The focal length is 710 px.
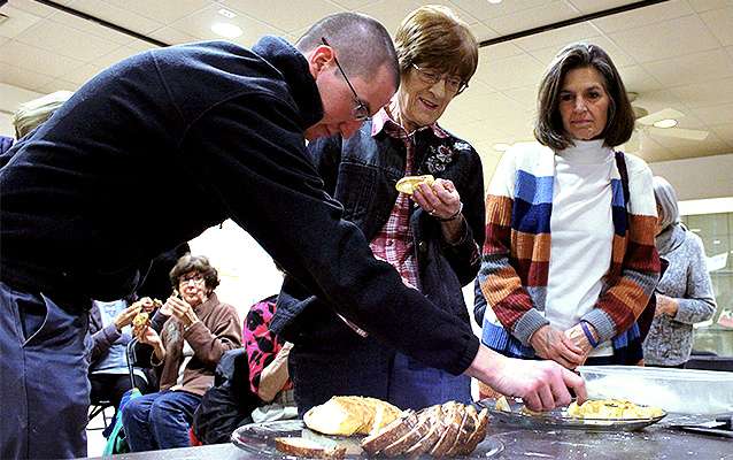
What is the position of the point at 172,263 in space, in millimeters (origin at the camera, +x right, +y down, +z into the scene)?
(-1064, 186, 3896)

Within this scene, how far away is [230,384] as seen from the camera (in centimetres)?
232

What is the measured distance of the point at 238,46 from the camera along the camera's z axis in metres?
0.93

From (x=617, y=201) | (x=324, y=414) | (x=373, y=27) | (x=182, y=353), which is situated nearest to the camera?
(x=324, y=414)

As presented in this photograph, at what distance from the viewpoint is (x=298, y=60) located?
3.26 ft

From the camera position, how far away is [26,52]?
17.5 ft

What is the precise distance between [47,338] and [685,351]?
233 cm

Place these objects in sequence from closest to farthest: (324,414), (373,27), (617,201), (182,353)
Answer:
1. (324,414)
2. (373,27)
3. (617,201)
4. (182,353)

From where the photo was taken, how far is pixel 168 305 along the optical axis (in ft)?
10.6

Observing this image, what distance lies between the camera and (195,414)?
2.29 m

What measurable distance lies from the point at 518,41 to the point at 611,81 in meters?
3.60

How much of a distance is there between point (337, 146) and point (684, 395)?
2.46 feet

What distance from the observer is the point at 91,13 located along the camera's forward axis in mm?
4688

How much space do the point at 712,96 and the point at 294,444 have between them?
6232 mm

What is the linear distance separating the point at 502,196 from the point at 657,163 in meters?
7.32

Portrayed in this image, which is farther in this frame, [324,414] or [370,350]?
[370,350]

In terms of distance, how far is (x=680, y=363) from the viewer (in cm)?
269

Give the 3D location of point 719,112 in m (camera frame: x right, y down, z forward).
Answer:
(3.22, -1.07, 6.46)

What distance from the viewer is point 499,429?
100 cm

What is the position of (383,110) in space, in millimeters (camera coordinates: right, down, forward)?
(33, -236, 1410)

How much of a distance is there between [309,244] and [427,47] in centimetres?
66

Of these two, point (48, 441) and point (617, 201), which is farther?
point (617, 201)

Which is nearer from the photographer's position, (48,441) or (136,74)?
(136,74)
